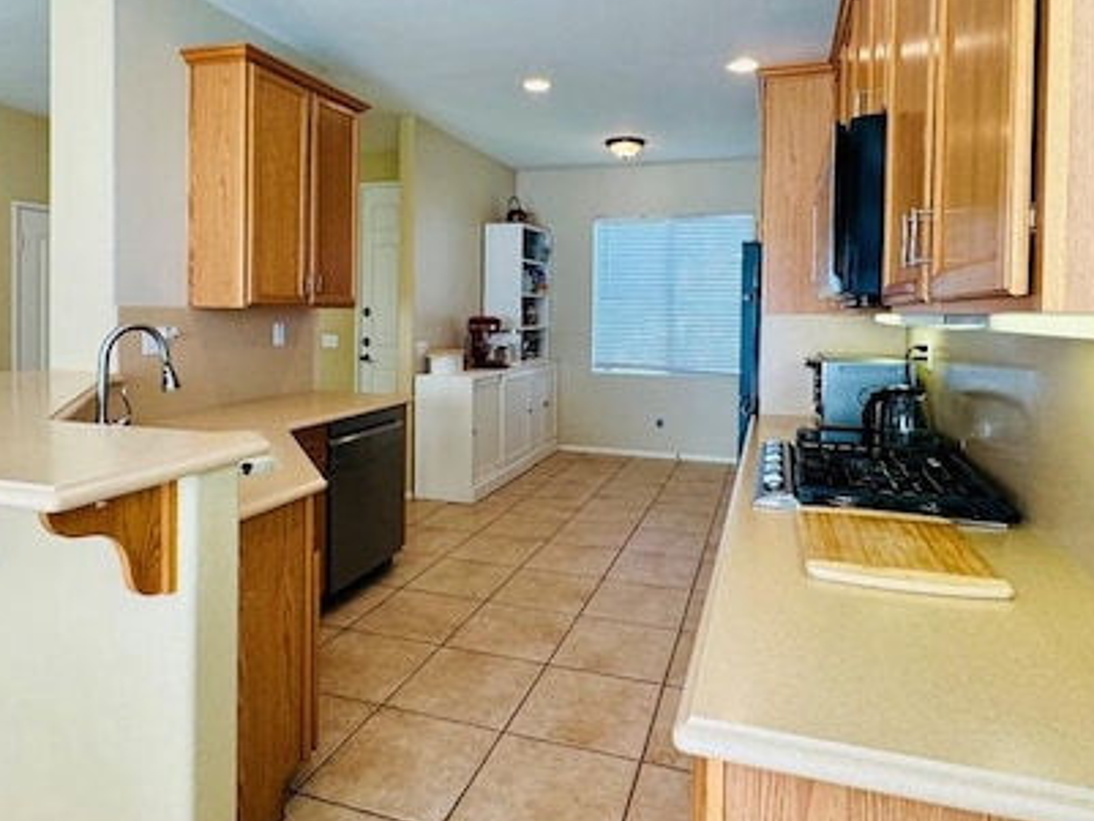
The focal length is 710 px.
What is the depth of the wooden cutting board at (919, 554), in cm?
129.0
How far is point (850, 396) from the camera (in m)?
2.65
